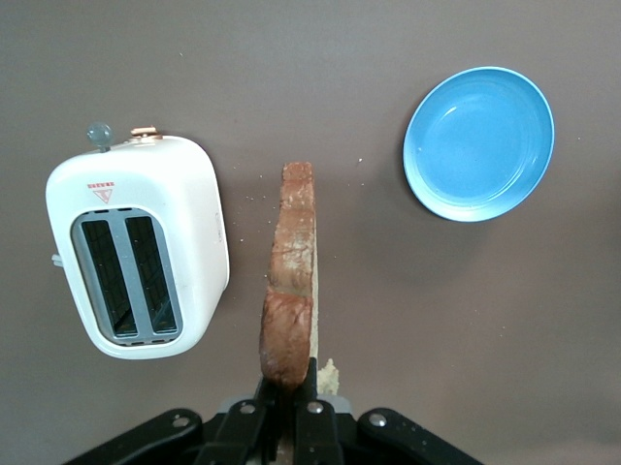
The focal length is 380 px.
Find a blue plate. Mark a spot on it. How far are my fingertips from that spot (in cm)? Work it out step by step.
Where the fingertips would meet: at (290, 378), depth ≈ 16.4 cm
Blue plate: at (479, 136), depth ≈ 49.9 cm
Forward = object depth - fingertip depth = 49.9 - 16.4 = 33.5 cm
Right of the fingertips ≈ 23.2 cm
Down from the fingertips ≈ -19.6 cm
Straight-line distance = √(forward² + right² + down²) = √(33.5² + 23.2² + (-19.6)²) = 45.2 cm
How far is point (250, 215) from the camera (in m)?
0.53
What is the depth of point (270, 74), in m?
0.47
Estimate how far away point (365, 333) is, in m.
0.60
